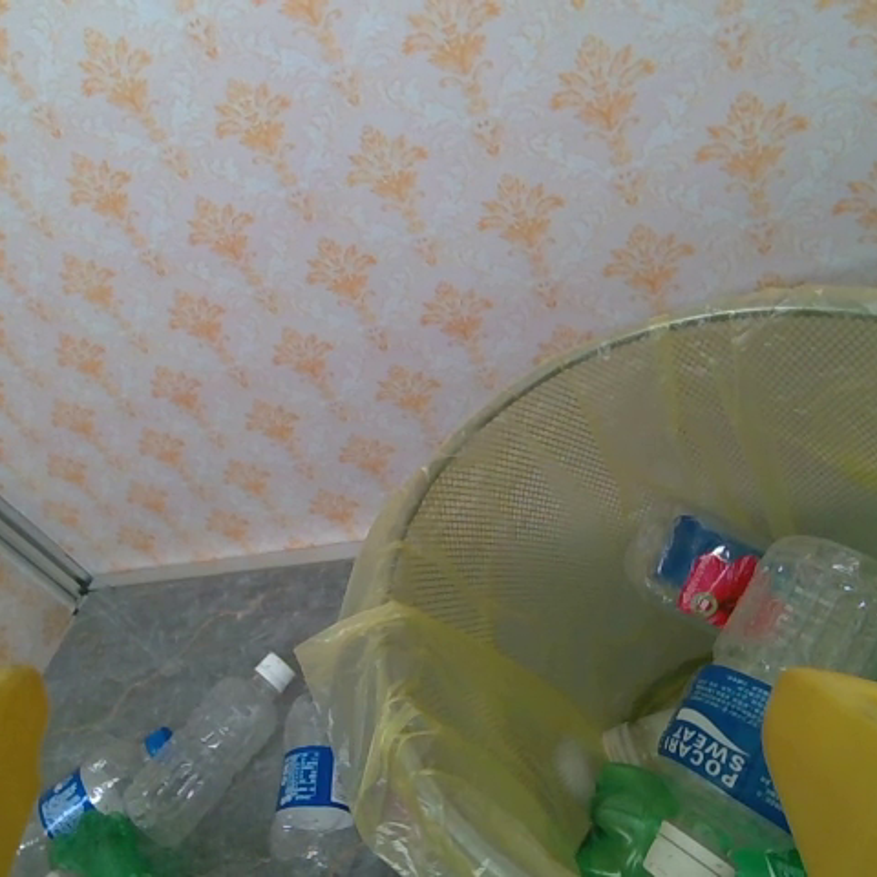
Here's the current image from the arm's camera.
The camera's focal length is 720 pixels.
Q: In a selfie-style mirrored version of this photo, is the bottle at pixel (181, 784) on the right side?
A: yes
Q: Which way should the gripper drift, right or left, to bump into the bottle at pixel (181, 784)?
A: left
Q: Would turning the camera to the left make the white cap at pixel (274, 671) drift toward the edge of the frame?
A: no
